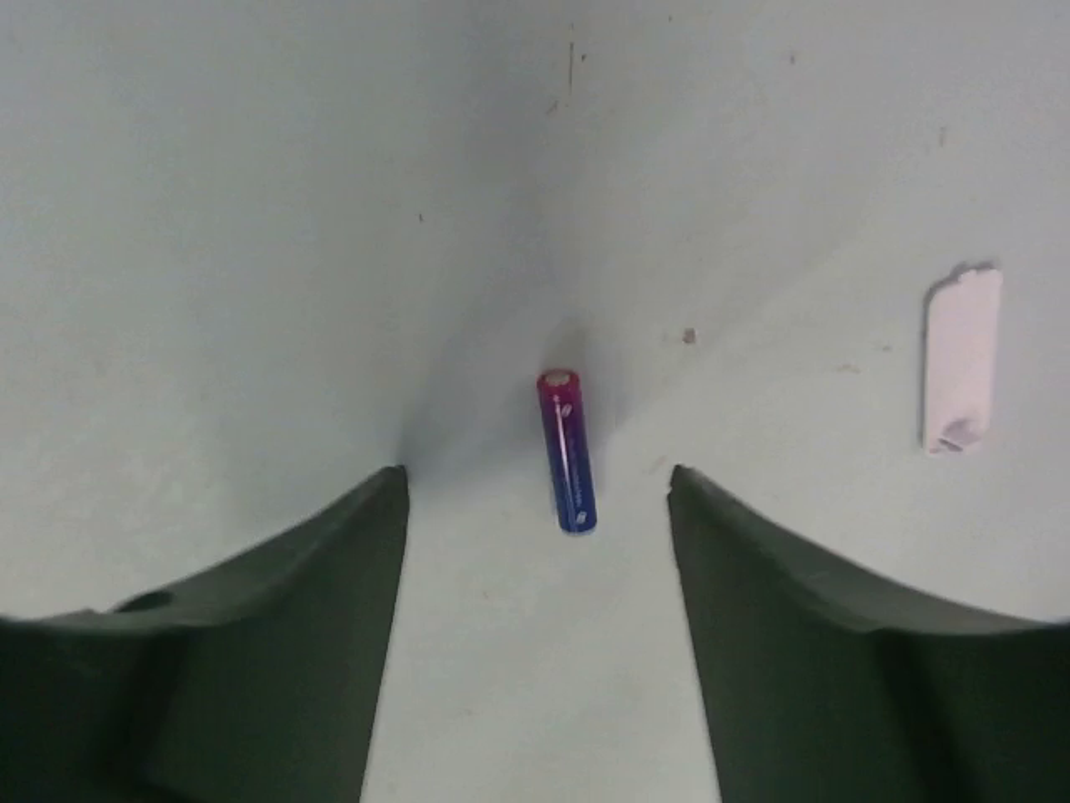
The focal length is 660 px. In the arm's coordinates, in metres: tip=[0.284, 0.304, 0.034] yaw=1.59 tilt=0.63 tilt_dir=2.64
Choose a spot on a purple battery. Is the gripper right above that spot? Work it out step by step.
Purple battery: pixel (559, 385)
Going straight down, the gripper lands at: (517, 455)
Gap right in the picture: about 0.008 m
Gap up in the picture: about 0.020 m
Picture right, in the arm's axes = (cos(yaw), sin(yaw)) = (cos(1.59), sin(1.59)) = (-0.019, 1.000)
Picture up, in the arm's axes = (-sin(yaw), cos(yaw)) = (-1.000, -0.019)
Move = gap right * picture right + gap up * picture up = 0.008 * (-0.019, 1.000) + 0.020 * (-1.000, -0.019) = (-0.020, 0.008) m
New position = tip + move = (0.284, 0.304) + (-0.020, 0.008) = (0.264, 0.312) m
Length of the move = sqrt((-0.020)^2 + 0.008^2) = 0.022 m
Lined up (within 0.02 m)? 0.022 >= 0.02, so no
